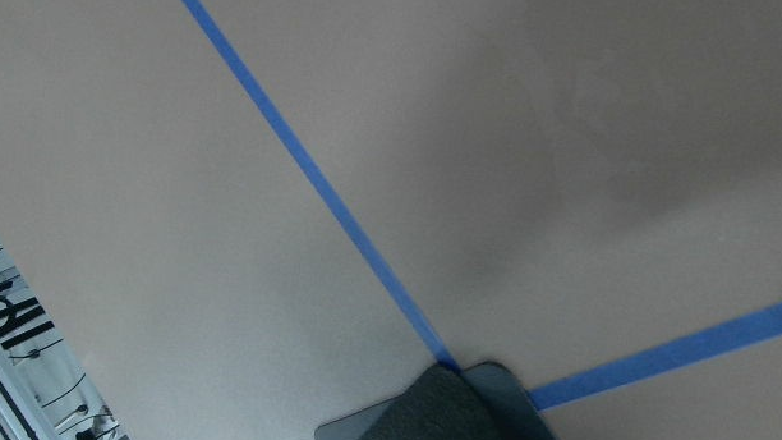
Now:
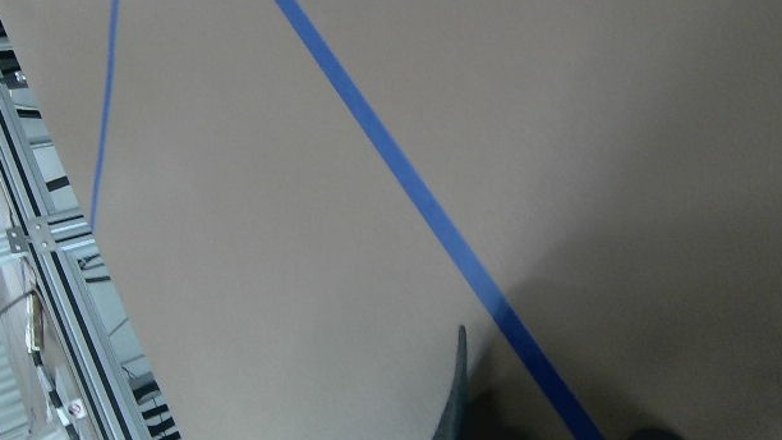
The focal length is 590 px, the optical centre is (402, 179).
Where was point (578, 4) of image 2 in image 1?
[416, 63]
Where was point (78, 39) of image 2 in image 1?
out of view
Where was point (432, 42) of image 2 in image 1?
[320, 64]
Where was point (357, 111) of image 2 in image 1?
[258, 100]
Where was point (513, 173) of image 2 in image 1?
[374, 158]
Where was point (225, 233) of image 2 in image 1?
[128, 177]
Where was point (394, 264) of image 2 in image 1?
[287, 210]
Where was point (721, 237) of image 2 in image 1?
[489, 206]
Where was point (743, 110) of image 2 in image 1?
[501, 141]
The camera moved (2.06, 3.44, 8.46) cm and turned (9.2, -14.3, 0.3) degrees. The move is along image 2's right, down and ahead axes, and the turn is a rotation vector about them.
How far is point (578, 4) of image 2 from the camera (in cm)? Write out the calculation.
Same point in image 1: (416, 63)
Lens distortion: small
Without the rotation = (416, 63) rotated by (-9.2, 14.3, -0.3) degrees = (566, 157)
Disparity in y = 157 − 4 = 153 px
Pixels from centre = 157 − 179 = -22 px
Depth = (focal length × move down − pixels from centre × move ahead) ÷ disparity = (590 × 3.44 − (-22) × 8.46) ÷ 153 = (2029.6 − (-186.12)) ÷ 153 = 2215.72 ÷ 153 = 14.5 cm
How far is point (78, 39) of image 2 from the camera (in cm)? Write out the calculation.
Same point in image 1: out of view, so can't triangulate
Depth by eye ≈ 46.7 cm
